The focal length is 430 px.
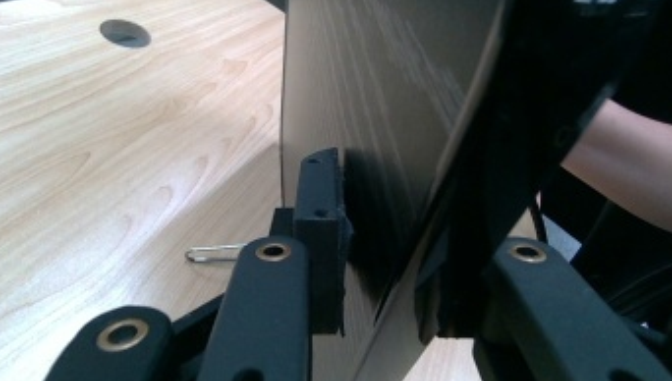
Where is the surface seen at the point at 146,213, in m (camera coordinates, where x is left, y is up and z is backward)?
(0.141, -0.017, -0.314)

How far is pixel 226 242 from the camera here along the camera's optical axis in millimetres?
328

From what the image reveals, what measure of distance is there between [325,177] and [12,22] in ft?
1.42

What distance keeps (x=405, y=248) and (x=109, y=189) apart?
30.3cm

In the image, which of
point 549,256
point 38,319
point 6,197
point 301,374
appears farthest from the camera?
point 6,197

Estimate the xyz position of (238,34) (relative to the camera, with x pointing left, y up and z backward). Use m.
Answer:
(0.122, 0.197, -0.529)

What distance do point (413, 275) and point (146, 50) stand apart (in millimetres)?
449

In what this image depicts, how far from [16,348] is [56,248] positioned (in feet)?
0.21

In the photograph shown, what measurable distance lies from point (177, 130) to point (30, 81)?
0.400 feet

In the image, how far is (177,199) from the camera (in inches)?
13.13

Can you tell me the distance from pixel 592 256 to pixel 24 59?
639 mm

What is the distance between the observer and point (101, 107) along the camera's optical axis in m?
0.36

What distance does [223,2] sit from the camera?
1.846 ft

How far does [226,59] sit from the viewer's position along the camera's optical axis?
484 mm

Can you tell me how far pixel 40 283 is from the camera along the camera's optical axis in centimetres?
25.3

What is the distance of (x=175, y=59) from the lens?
444 mm

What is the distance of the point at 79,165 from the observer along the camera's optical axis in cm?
31.5

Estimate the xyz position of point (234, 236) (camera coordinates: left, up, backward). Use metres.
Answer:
(0.079, -0.036, -0.334)

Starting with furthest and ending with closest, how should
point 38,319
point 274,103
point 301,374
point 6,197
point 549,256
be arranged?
point 274,103
point 6,197
point 38,319
point 549,256
point 301,374

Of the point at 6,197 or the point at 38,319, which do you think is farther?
the point at 6,197

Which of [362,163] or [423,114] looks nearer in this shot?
[423,114]

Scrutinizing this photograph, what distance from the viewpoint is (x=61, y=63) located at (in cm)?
37.3

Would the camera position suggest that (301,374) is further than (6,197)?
No
